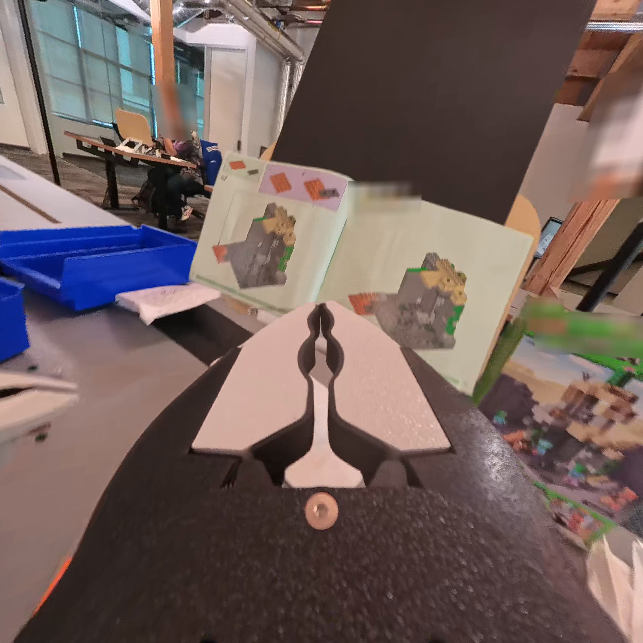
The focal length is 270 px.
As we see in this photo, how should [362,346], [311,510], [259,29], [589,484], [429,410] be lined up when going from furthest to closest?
[259,29], [589,484], [362,346], [429,410], [311,510]

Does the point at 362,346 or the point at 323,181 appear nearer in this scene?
the point at 362,346

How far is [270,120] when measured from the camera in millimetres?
4690

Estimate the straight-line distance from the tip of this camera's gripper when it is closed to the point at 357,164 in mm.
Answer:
247

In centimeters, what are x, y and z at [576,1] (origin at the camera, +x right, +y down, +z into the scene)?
(26.0, -32.6, 27.5)

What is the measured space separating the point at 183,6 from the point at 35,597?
5.751m

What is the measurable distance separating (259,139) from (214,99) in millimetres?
1103

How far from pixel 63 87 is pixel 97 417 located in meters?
7.807

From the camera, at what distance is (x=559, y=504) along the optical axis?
0.344 m

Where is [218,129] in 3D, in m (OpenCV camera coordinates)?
(-1.874, -3.489, 4.910)

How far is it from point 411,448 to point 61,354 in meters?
0.560

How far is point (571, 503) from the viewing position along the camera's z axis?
0.338 metres

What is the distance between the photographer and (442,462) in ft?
0.201

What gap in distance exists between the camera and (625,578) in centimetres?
30.5

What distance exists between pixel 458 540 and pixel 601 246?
7108mm

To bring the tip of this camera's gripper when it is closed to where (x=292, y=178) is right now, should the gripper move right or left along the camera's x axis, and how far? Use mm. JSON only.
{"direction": "left", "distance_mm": 34}

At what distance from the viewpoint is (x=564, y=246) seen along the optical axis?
1915 mm

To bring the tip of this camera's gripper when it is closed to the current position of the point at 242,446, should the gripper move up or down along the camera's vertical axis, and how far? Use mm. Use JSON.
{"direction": "down", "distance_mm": 38}

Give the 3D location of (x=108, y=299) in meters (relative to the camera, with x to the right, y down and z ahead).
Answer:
(-0.427, -0.044, 0.539)

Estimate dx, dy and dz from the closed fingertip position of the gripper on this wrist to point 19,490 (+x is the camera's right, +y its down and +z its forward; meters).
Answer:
(-0.299, 0.176, 0.123)

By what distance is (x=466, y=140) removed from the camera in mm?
290

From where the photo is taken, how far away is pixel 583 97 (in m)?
4.118

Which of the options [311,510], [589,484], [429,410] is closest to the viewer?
[311,510]

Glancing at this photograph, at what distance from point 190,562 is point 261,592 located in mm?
13

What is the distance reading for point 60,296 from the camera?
1.542 ft

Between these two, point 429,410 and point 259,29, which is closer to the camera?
point 429,410
